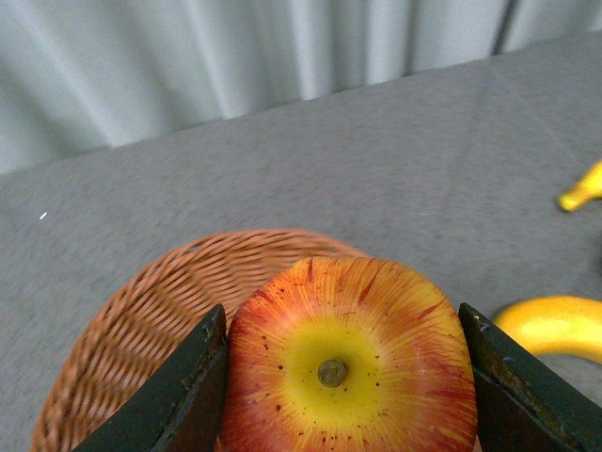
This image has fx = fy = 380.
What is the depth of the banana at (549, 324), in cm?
25.6
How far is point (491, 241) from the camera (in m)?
0.321
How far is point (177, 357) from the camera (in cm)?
7.5
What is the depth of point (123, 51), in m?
0.381
